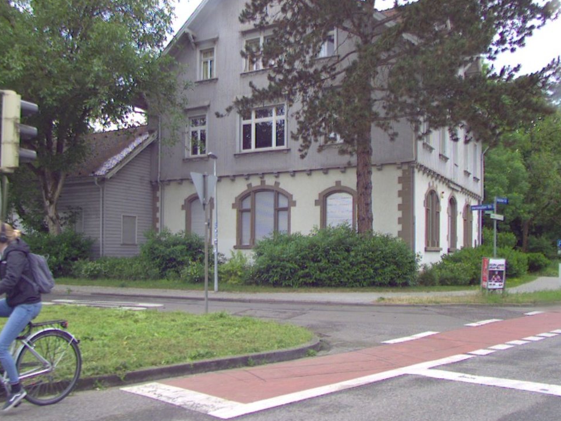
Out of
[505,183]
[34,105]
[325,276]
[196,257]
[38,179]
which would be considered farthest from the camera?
[505,183]

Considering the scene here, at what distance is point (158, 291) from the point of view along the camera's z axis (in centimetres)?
1916

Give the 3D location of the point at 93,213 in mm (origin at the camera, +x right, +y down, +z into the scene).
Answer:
(-8860, 102, 26646)

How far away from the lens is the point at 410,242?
23.4 metres

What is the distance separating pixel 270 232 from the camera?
2213 centimetres

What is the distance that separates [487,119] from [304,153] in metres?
6.00

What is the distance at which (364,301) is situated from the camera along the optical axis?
16.7m

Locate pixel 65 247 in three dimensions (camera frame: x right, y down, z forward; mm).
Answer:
(-9293, 1521, 24089)

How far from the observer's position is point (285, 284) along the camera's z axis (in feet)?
66.0

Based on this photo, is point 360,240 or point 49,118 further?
point 49,118

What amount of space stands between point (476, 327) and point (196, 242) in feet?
44.9

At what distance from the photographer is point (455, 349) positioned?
9.15 m

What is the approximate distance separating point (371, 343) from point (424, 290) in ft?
36.8

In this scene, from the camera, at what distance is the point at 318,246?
20.0m

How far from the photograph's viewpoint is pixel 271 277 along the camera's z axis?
2007cm

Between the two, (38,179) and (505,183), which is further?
(505,183)

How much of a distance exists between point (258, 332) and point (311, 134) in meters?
12.7

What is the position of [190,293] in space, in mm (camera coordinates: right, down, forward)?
(-2937, 2596, 18586)

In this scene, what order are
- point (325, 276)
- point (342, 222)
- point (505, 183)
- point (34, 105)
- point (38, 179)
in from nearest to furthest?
point (34, 105) → point (325, 276) → point (342, 222) → point (38, 179) → point (505, 183)

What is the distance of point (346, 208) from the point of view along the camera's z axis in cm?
2494

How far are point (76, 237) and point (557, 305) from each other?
754 inches

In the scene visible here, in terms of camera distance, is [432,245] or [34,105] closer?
[34,105]

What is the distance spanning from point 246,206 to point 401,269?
8.97 metres
